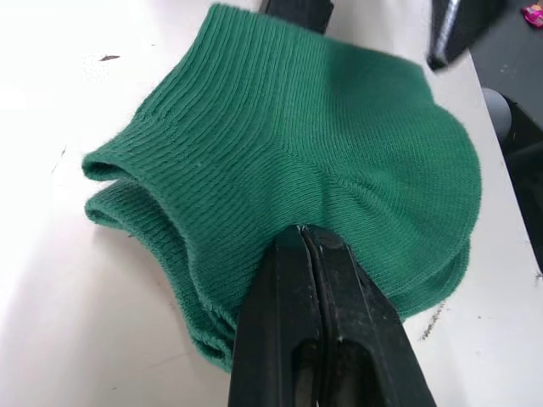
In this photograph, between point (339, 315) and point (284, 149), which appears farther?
point (284, 149)

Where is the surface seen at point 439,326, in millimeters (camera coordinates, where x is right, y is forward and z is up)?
(60, 119, -44)

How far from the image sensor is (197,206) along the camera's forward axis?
0.08 m

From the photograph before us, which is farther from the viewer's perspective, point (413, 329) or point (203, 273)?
point (413, 329)

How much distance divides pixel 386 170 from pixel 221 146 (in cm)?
5.2

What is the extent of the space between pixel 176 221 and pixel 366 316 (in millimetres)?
43

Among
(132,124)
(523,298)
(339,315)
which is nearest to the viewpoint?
(339,315)

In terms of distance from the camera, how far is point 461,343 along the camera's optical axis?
117 millimetres

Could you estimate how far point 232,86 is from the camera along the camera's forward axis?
0.10 meters

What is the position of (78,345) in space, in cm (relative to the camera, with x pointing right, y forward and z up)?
(-5.8, 9.9, -4.3)

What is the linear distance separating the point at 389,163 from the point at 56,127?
0.12 meters

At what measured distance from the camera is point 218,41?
10.4 cm

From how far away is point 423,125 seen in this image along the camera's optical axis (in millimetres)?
113

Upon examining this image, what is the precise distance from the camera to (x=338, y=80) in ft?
0.39

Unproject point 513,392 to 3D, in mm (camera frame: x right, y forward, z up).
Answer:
(82, 112, -64)

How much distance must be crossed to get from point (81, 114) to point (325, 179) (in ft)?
0.30

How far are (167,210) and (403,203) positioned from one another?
7.0cm

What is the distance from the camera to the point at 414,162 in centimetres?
10.6

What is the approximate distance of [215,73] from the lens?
102mm

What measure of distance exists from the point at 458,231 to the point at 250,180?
0.06 meters

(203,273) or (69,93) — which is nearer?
(203,273)

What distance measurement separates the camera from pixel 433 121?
4.48 inches

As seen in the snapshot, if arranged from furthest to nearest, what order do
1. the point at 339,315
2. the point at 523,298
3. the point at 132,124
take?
the point at 523,298 > the point at 132,124 > the point at 339,315
